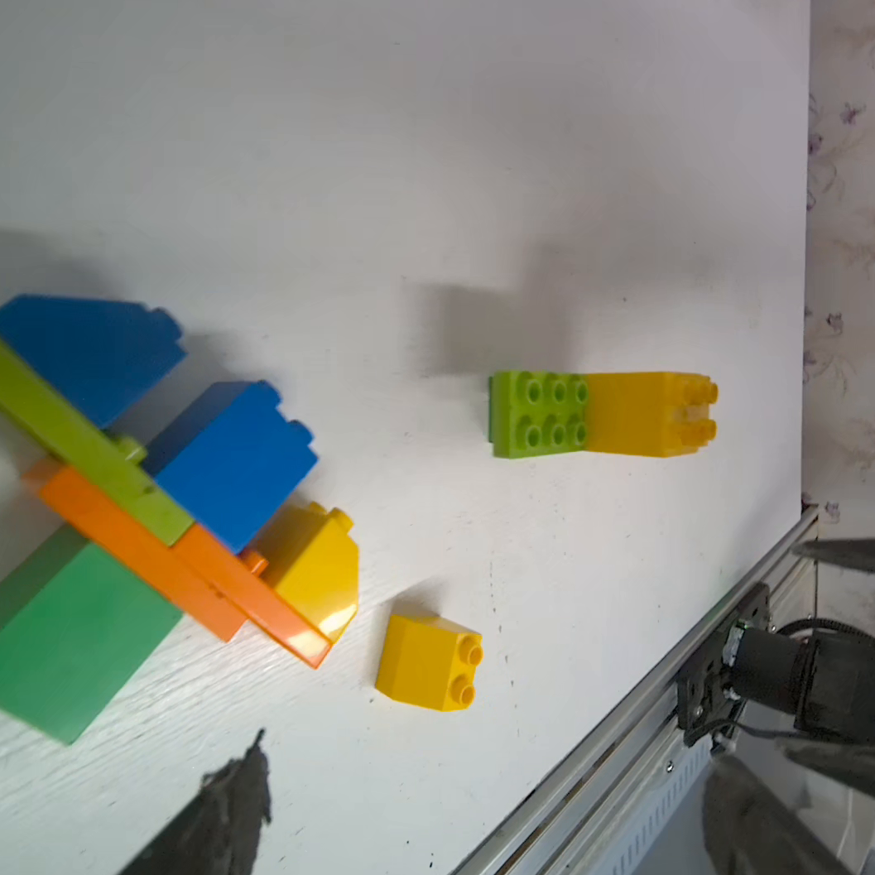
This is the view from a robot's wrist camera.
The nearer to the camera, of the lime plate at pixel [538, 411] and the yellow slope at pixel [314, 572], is the yellow slope.
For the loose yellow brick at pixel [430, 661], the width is 4.3 cm.
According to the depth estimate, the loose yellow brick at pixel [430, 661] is 24.0 cm from the camera.
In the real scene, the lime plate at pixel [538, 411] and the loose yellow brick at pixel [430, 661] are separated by 11.0 cm, point to point.
